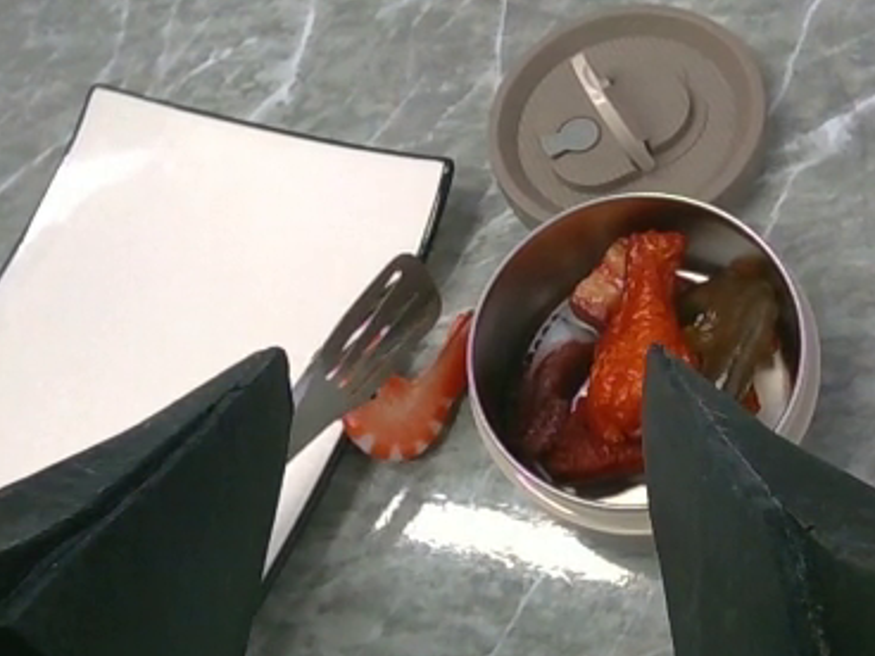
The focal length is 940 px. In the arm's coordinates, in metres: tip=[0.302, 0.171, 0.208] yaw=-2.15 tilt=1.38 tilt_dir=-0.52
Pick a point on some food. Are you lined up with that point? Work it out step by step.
Food: at (410, 412)
Going straight down, the gripper lands at: (664, 583)
Gap right in the image: about -0.088 m
Gap up in the image: about 0.064 m
Image right, in the arm's axes = (cos(yaw), sin(yaw)) = (cos(-2.15), sin(-2.15)) = (-0.547, -0.837)
Image up, in the arm's axes = (-sin(yaw), cos(yaw)) = (0.837, -0.547)
Move = gap right * image right + gap up * image up = -0.088 * (-0.547, -0.837) + 0.064 * (0.837, -0.547) = (0.102, 0.039) m
New position = tip + move = (0.302, 0.171) + (0.102, 0.039) = (0.404, 0.210) m
Distance to move = sqrt(0.102^2 + 0.039^2) = 0.109 m
Lined up (within 0.02 m)? 0.109 >= 0.02, so no
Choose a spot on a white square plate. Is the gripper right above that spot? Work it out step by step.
White square plate: at (193, 241)
Going straight down, the gripper lands at: (664, 583)
Gap right in the image: about -0.198 m
Gap up in the image: about 0.157 m
Image right, in the arm's axes = (cos(yaw), sin(yaw)) = (cos(-2.15), sin(-2.15)) = (-0.547, -0.837)
Image up, in the arm's axes = (-sin(yaw), cos(yaw)) = (0.837, -0.547)
Move = gap right * image right + gap up * image up = -0.198 * (-0.547, -0.837) + 0.157 * (0.837, -0.547) = (0.240, 0.080) m
New position = tip + move = (0.302, 0.171) + (0.240, 0.080) = (0.542, 0.251) m
Distance to move = sqrt(0.240^2 + 0.080^2) = 0.253 m
Lined up (within 0.02 m)? 0.253 >= 0.02, so no
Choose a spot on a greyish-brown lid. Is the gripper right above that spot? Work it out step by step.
Greyish-brown lid: at (643, 98)
Going straight down, the gripper lands at: (664, 583)
Gap right in the image: about 0.011 m, after correcting for the viewing angle (in raw pixels, the point is left of the landing spot)
Gap up in the image: about 0.190 m
Image right, in the arm's axes = (cos(yaw), sin(yaw)) = (cos(-2.15), sin(-2.15)) = (-0.547, -0.837)
Image up, in the arm's axes = (-sin(yaw), cos(yaw)) = (0.837, -0.547)
Move = gap right * image right + gap up * image up = 0.011 * (-0.547, -0.837) + 0.190 * (0.837, -0.547) = (0.153, -0.113) m
New position = tip + move = (0.302, 0.171) + (0.153, -0.113) = (0.455, 0.058) m
Distance to move = sqrt(0.153^2 + (-0.113)^2) = 0.190 m
Lined up (within 0.02 m)? 0.190 >= 0.02, so no
